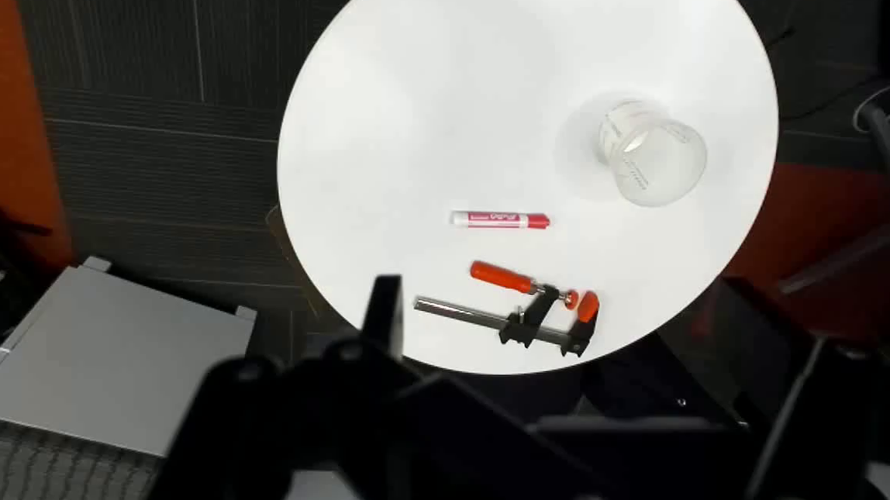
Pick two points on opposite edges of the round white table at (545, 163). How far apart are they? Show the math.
True span ~ 60.0 cm
Edges: (277, 163), (774, 163)
Span in pixels = 774 - 277 = 497 px
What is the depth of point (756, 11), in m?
1.348
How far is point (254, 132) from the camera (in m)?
1.329
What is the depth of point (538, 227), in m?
0.724
